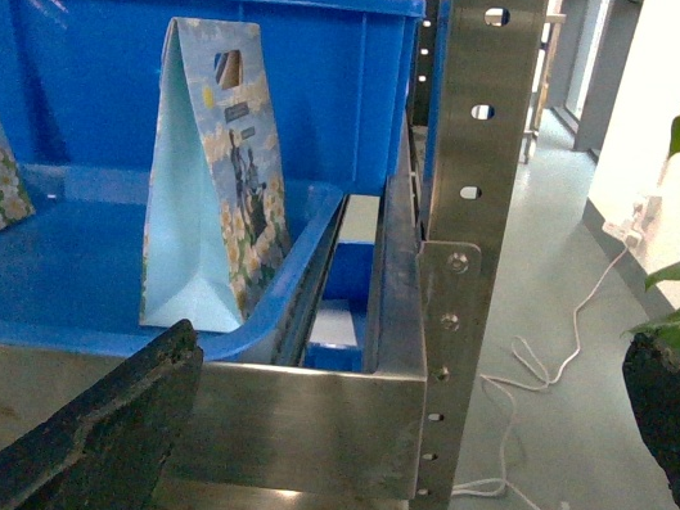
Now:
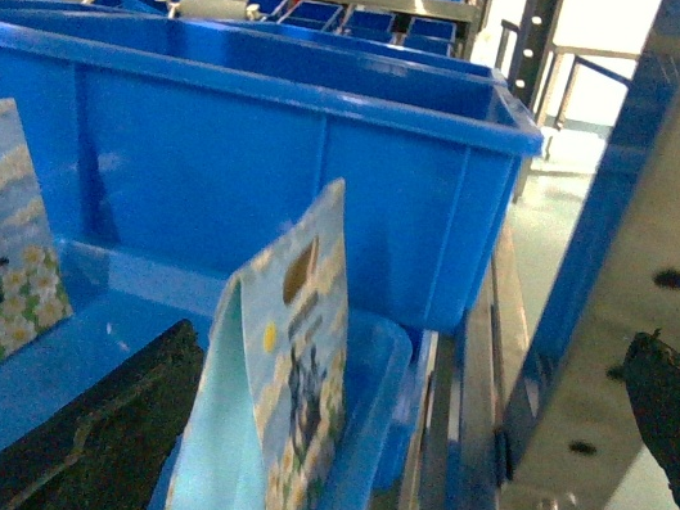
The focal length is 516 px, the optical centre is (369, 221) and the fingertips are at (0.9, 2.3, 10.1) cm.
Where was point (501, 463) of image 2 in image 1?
[419, 236]
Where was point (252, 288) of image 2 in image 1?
[188, 39]
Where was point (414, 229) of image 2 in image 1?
[332, 95]
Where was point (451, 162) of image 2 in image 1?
[354, 32]
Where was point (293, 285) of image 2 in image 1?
[223, 77]
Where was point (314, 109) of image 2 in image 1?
out of view
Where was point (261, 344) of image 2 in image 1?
[201, 94]
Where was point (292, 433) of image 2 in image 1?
[240, 206]
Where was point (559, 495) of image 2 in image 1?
[464, 244]
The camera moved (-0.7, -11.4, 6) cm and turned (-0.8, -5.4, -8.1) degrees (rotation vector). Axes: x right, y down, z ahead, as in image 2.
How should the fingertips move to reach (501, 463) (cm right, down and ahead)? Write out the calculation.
Same point in image 1: (419, 236)
Lens distortion: small
Corrected for the turn = (419, 236) rotated by (0.8, 5.4, 8.1) degrees = (466, 239)
Parallax in y = 239 - 463 = -224 px
Pixels from centre = 239 - 221 = 18 px
Depth = (focal length * move down - pixels from centre * move ahead) / parallax = (516 * (-11.4) - 18 * 6) / (-224) = (-5882.4 - 108) / (-224) = -5990.4 / (-224) = 26.7 cm
Right of the camera = (x - centre x) * depth / focal length = (501 - 369) * 26.7 / 516 = 6.8 cm
Down from the camera = (y - centre y) * depth / focal length = (463 - 221) * 26.7 / 516 = 12.5 cm
From the fingertips = (right, down, depth) - fingertips = (6.8, 12.5, 26.7) - (0.9, 2.3, 10.1) = (5.9, 10.2, 16.6) cm
Would closing now pinch that exact spot? no
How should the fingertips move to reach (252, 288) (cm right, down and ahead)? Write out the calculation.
Same point in image 1: (188, 39)
Lens distortion: small
Corrected for the turn = (188, 39) rotated by (0.8, 5.4, 8.1) degrees = (267, 16)
Parallax in y = 16 - 288 = -272 px
Pixels from centre = 16 - 221 = -205 px
Depth = (focal length * move down - pixels from centre * move ahead) / parallax = (516 * (-11.4) - (-205) * 6) / (-272) = (-5882.4 - (-1230)) / (-272) = -4652.4 / (-272) = 17.1 cm
Right of the camera = (x - centre x) * depth / focal length = (252 - 369) * 17.1 / 516 = -3.9 cm
Down from the camera = (y - centre y) * depth / focal length = (288 - 221) * 17.1 / 516 = 2.2 cm
From the fingertips = (right, down, depth) - fingertips = (-3.9, 2.2, 17.1) - (0.9, 2.3, 10.1) = (-4.8, -0.1, 7.0) cm
Would closing now pinch that exact spot? no
